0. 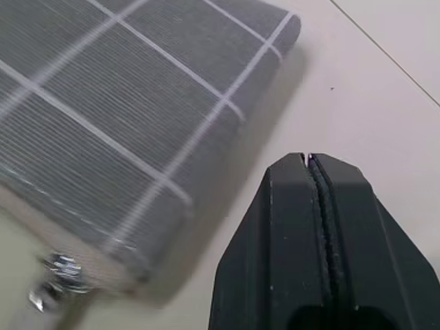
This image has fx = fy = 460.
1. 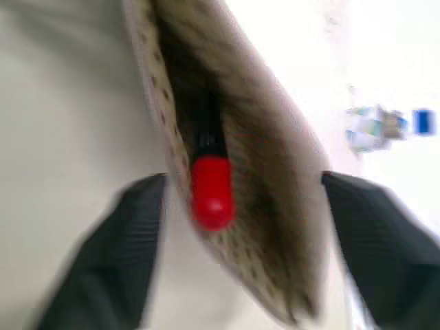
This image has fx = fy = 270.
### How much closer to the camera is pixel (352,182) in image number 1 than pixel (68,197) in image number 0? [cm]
2.3 centimeters.

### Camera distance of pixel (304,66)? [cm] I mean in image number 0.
Around 18.6 centimeters.

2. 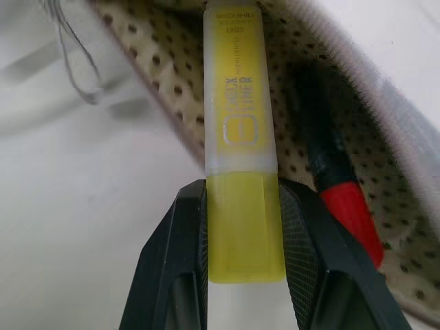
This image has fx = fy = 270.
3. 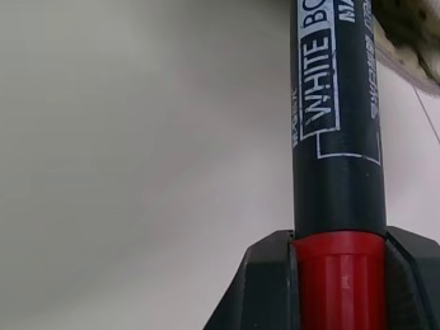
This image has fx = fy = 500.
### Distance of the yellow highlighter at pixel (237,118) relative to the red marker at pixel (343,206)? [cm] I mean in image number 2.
Around 4.8 centimeters.

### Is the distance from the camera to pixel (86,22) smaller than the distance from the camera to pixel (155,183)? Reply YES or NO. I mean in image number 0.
NO.

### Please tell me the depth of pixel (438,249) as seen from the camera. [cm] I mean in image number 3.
Around 7.6 centimeters.

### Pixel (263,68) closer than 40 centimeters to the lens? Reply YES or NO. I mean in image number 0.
YES.

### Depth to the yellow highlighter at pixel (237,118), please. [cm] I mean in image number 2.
Around 9.4 centimeters.

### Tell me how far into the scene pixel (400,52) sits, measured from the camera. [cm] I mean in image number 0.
Around 21.2 centimeters.

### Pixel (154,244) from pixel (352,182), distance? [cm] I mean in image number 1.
Around 6.4 centimeters.

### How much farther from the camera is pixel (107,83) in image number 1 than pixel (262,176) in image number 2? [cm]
6.4 centimeters.

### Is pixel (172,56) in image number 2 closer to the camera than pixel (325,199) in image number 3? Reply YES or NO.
NO.

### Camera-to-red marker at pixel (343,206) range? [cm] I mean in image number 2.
Around 9.3 centimeters.

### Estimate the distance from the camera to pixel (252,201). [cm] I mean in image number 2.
Around 8.7 centimeters.

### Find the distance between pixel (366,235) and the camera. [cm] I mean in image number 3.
Around 8.2 centimeters.

